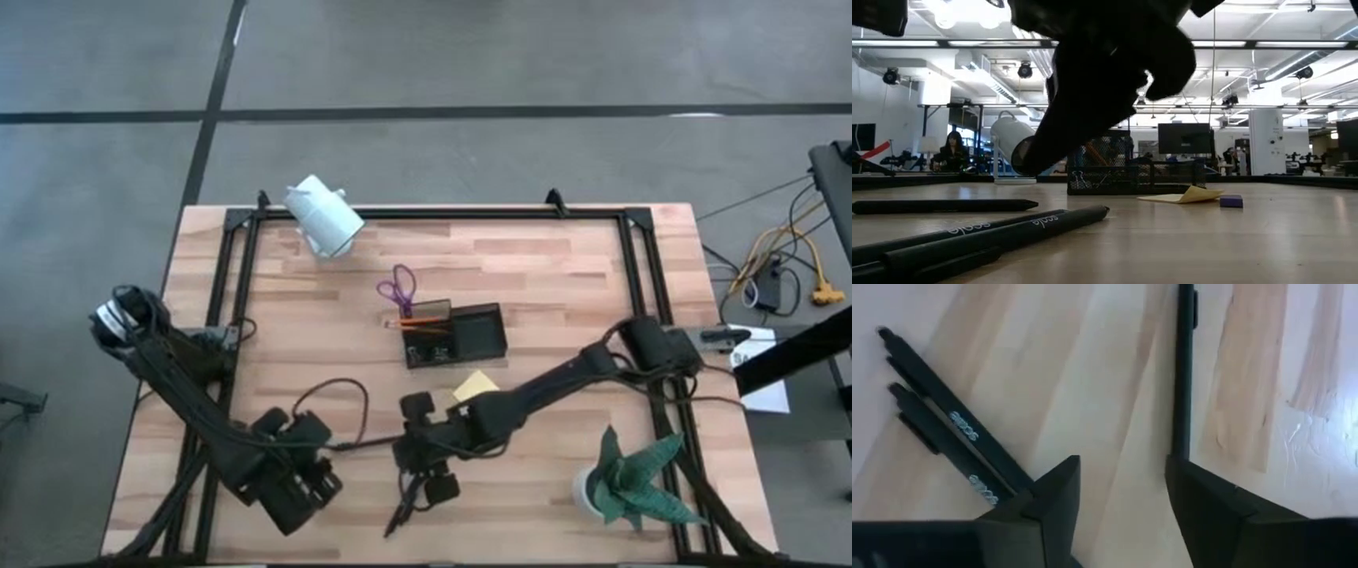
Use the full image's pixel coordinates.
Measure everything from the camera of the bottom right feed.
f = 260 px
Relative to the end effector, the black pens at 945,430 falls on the left.
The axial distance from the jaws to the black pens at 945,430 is 24 millimetres.
